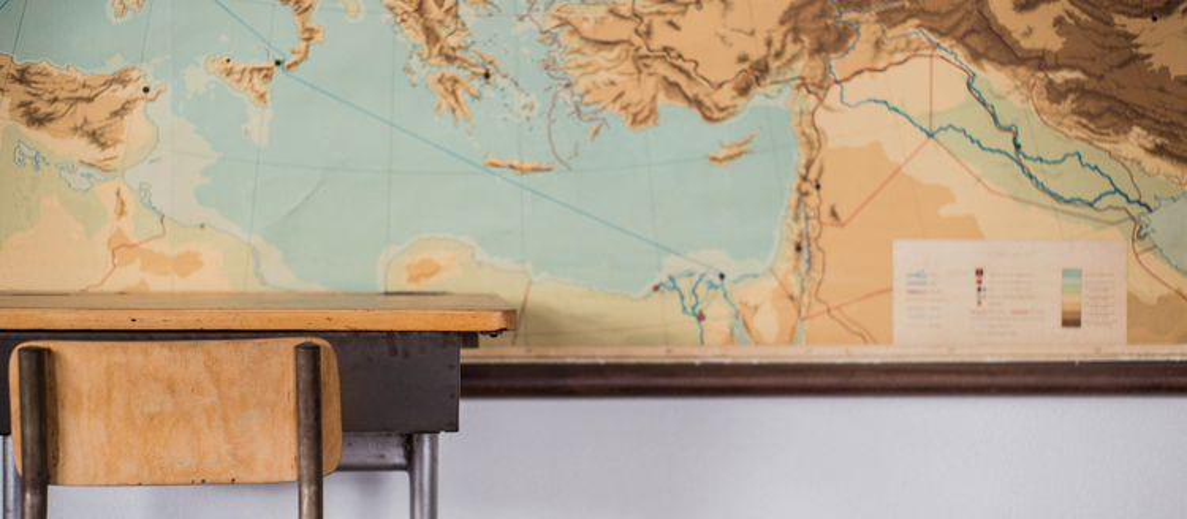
Q: The color key on map near <1008, 293> length, in metres?
A: 0.39 metres
Q: What is the longest measurement of the chair backrest near <176, 410>, in metres?
A: 0.37 metres
